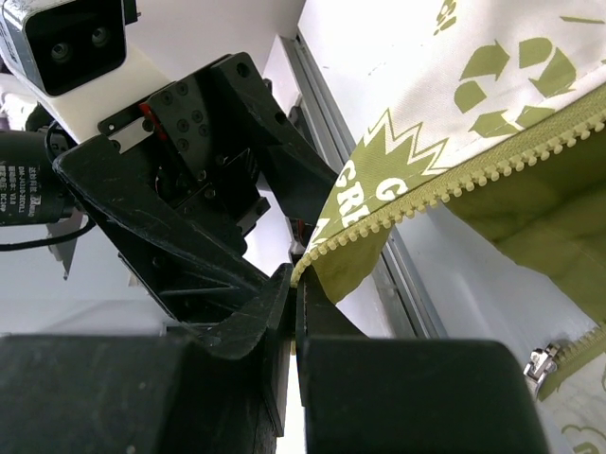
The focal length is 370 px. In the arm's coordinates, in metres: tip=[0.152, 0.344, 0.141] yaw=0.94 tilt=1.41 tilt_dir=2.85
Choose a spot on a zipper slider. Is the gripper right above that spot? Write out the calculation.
Zipper slider: at (542, 364)
Where the gripper would land: (509, 291)
Error right in the image ~ 0.012 m
Error up in the image ~ -0.036 m
Image right, in the arm's axes = (cos(yaw), sin(yaw)) = (cos(0.94), sin(0.94)) = (0.590, 0.808)
Image up, in the arm's axes = (-sin(yaw), cos(yaw)) = (-0.808, 0.590)
Move = error right * image right + error up * image up = 0.012 * (0.590, 0.808) + (-0.036) * (-0.808, 0.590) = (0.036, -0.012) m
New position = tip + move = (0.152, 0.344) + (0.036, -0.012) = (0.188, 0.332) m
Length of the move = sqrt(0.036**2 + (-0.012)**2) = 0.038 m
Lined up (within 0.02 m)? 0.038 >= 0.02, so no
